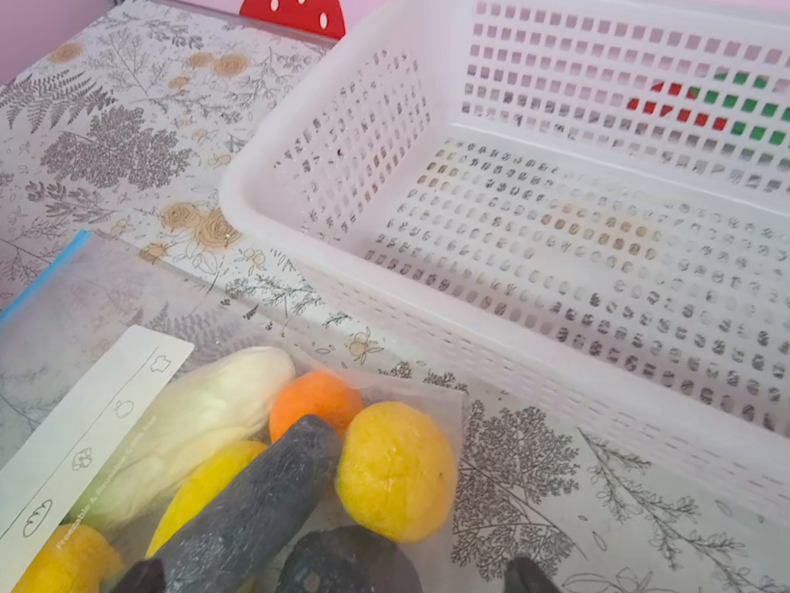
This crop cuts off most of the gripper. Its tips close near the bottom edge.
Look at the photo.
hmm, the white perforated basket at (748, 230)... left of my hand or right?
right
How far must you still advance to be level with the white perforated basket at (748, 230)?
26.3 centimetres
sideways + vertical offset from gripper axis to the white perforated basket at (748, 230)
right by 27.5 centimetres / down by 4.0 centimetres
